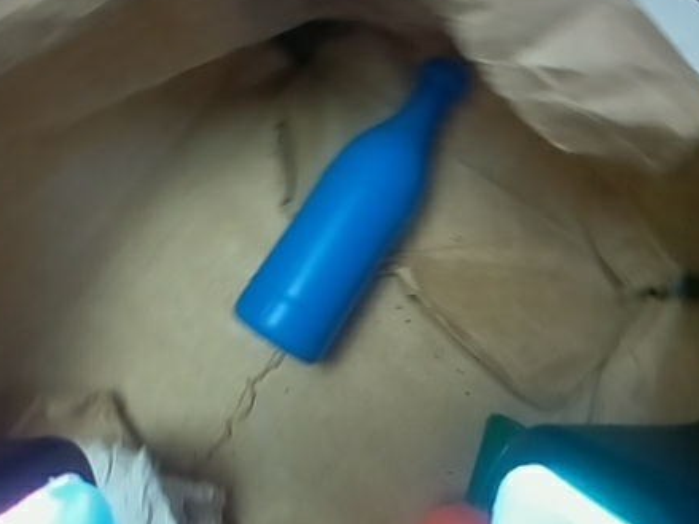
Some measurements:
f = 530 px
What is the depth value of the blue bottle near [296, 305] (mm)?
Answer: 159 millimeters
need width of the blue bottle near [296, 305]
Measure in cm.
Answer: 3.1 centimeters
